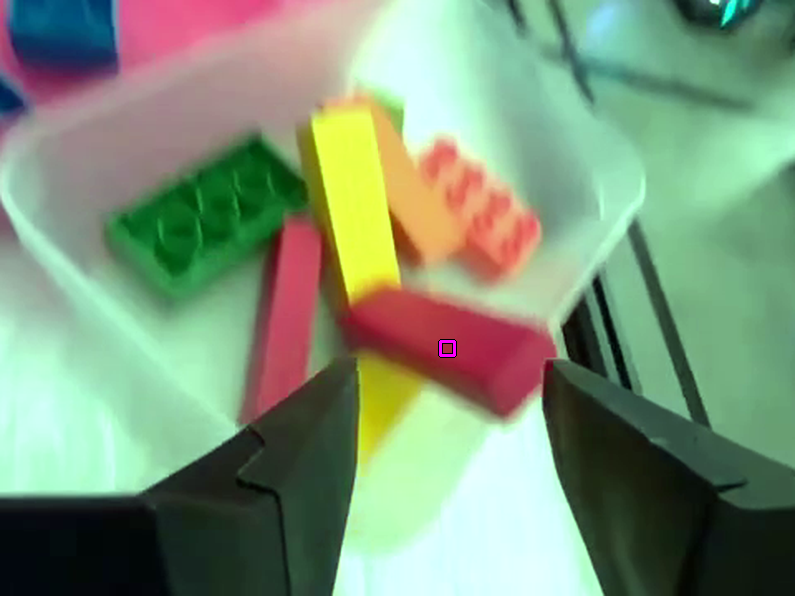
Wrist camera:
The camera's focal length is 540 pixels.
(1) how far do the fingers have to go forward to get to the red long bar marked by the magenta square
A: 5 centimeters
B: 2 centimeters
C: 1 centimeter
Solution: A: 5 centimeters
